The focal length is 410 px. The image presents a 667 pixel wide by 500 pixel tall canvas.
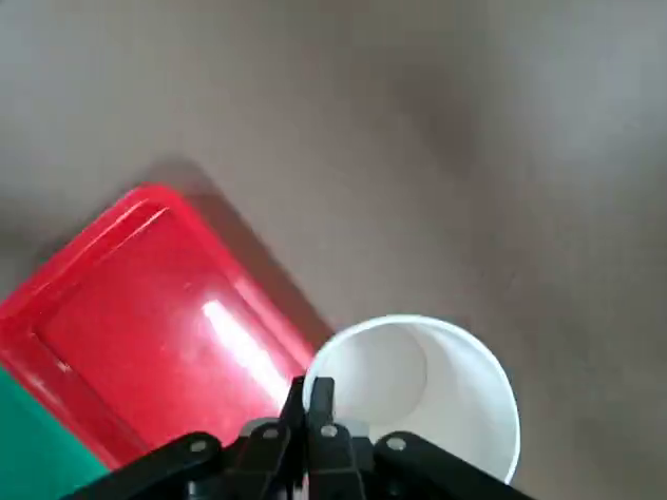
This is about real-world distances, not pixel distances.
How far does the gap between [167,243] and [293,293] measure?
0.423 ft

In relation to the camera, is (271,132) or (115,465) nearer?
(271,132)

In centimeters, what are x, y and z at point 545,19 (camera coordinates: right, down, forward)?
(16.8, -18.3, 32.0)

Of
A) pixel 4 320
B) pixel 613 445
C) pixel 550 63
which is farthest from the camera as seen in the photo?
pixel 613 445

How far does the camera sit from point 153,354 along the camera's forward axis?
419mm

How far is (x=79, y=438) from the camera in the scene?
39.2 cm

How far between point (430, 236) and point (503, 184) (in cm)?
7.8

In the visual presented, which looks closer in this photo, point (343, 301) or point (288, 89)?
point (288, 89)

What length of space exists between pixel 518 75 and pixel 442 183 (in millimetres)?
105

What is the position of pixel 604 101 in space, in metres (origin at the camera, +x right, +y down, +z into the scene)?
(0.223, -0.122, 0.332)

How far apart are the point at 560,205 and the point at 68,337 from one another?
494 millimetres

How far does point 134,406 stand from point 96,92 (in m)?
0.316

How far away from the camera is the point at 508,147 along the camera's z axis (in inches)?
13.65

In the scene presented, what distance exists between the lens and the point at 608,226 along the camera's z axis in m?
0.358

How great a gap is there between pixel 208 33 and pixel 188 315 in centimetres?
25.8

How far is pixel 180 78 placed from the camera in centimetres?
34.9

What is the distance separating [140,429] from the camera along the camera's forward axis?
441 millimetres

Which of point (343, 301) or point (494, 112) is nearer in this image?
point (494, 112)

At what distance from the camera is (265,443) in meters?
0.103

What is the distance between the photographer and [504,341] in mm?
394

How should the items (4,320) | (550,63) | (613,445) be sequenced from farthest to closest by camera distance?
(613,445) → (4,320) → (550,63)

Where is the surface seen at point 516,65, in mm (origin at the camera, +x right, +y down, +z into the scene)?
(149, -150, 330)

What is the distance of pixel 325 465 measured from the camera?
90mm
